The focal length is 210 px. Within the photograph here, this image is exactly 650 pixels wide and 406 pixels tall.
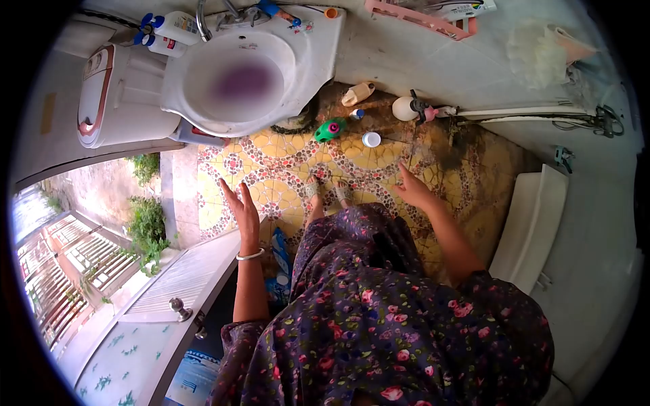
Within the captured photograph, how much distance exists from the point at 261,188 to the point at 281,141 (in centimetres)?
33.7

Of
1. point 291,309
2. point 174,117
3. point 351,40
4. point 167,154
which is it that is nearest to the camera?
point 291,309

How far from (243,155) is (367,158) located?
81.9cm

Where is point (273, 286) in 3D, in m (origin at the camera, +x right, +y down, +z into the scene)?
(-0.466, 0.665, 1.502)

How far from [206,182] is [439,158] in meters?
1.72

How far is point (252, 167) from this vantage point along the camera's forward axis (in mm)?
1298

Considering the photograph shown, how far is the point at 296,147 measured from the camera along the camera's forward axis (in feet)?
4.23

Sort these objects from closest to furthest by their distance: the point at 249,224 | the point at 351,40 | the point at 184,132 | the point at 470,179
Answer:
the point at 249,224 → the point at 351,40 → the point at 184,132 → the point at 470,179

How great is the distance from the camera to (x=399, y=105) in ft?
3.68

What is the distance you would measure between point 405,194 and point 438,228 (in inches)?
4.85

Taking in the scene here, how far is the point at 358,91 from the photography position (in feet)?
3.30

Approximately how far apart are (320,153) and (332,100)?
354 mm

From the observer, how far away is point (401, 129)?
50.80 inches

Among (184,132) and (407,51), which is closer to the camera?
(407,51)

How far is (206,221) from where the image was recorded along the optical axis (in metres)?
1.39

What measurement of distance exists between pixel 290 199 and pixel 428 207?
1.05 m

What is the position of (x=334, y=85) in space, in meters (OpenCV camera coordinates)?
(0.012, -0.720, 1.150)

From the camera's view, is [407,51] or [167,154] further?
[167,154]

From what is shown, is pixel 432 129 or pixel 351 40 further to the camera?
pixel 432 129

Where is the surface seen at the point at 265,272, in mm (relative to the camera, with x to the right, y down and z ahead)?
(-526, 549, 1495)

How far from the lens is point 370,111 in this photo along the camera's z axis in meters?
1.25

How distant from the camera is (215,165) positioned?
126.7 centimetres

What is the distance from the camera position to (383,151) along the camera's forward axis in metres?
1.32
